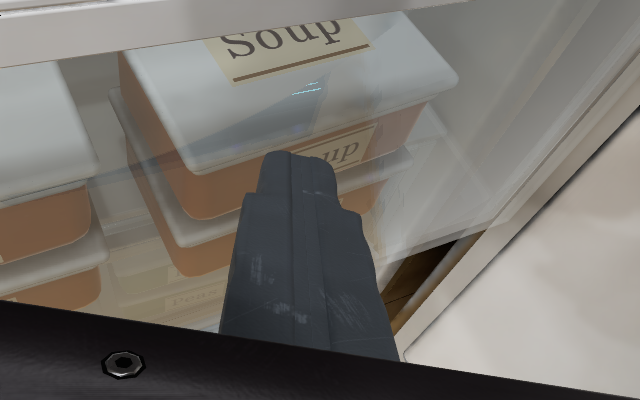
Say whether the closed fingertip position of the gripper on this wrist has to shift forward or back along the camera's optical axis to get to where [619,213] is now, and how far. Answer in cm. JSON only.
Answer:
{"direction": "forward", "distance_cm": 18.7}

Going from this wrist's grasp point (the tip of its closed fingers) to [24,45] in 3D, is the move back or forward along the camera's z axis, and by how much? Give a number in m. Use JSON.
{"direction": "back", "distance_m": 0.064}

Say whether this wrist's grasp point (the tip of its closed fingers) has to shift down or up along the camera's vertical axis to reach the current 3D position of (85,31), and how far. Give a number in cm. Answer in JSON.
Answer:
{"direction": "up", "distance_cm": 3.2}

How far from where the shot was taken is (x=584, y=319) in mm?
444

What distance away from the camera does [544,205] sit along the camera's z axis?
40.8cm

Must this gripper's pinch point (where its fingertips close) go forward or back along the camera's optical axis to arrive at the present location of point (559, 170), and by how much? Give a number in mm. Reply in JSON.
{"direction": "forward", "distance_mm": 194}

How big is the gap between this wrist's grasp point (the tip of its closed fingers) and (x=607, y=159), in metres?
0.250

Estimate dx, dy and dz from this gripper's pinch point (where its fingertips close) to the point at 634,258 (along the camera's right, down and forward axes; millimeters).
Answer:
(214, 41, 199)

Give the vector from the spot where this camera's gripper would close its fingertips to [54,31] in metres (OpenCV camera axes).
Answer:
(-0.046, -0.031, -0.064)

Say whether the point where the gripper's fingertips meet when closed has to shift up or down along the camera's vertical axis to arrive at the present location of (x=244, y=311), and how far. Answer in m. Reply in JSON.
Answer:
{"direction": "down", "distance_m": 0.022}

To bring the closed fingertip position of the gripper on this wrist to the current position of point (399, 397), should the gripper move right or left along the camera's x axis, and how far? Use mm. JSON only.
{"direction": "right", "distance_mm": 18}

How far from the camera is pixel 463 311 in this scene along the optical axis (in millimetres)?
533

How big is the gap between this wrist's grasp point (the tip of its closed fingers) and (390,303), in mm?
606

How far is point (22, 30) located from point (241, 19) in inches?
1.88

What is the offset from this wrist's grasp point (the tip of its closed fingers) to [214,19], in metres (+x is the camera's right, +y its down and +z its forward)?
(-0.016, -0.039, -0.048)

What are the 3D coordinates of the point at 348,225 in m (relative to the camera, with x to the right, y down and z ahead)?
(0.007, 0.006, 0.140)

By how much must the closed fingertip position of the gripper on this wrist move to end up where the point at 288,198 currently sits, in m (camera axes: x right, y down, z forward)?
(0.001, 0.003, -0.040)

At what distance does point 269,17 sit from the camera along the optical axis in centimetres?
14.5
